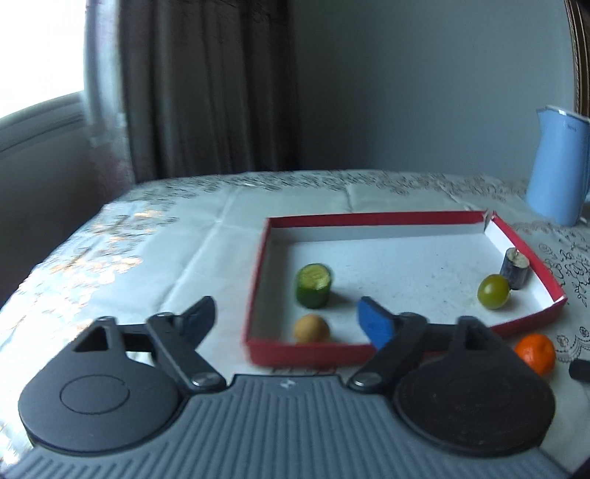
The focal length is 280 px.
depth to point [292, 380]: 6.1 centimeters
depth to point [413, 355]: 7.2 centimeters
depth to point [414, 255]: 30.0 centimeters
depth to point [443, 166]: 99.6 centimeters
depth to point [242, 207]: 43.3 centimeters
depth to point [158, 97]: 58.9 centimeters
